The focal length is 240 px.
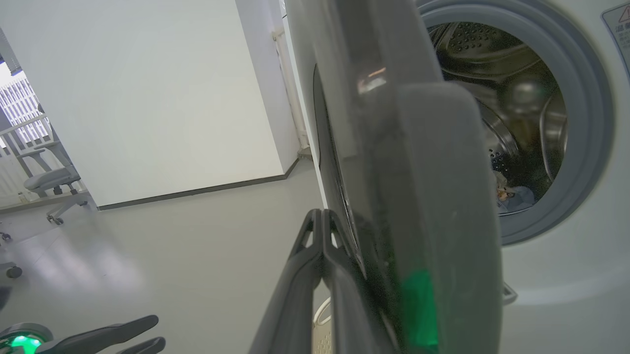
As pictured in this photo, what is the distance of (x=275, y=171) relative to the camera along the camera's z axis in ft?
5.174

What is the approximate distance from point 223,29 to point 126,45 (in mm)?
626

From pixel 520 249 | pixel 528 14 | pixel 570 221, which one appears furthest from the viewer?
pixel 520 249

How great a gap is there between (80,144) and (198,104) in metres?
1.073

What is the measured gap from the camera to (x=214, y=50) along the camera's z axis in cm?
130.9

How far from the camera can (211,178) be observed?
1.666 m

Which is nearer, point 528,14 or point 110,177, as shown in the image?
point 528,14

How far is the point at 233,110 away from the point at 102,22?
901 millimetres

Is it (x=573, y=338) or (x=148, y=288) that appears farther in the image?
(x=148, y=288)

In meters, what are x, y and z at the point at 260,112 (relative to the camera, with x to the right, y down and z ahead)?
(-0.325, -0.376, 1.437)

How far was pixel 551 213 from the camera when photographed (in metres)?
0.235

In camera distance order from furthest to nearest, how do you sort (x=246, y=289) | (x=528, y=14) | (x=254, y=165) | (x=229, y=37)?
(x=254, y=165) > (x=229, y=37) > (x=246, y=289) > (x=528, y=14)

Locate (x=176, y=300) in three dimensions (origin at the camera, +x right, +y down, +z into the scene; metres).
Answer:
(-0.443, 0.400, 0.758)

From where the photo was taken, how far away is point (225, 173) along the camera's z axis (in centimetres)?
163.2

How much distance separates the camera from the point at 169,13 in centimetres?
127.6

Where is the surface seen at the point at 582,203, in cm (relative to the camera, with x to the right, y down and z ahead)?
(25.1, 2.6, 21.4)

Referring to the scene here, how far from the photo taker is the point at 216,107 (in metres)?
1.447

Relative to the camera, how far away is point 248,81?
137.0cm

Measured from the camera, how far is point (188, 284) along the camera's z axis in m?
0.817

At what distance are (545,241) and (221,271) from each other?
87.6 centimetres

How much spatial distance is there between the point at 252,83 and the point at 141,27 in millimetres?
706

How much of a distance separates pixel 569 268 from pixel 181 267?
1.078 metres
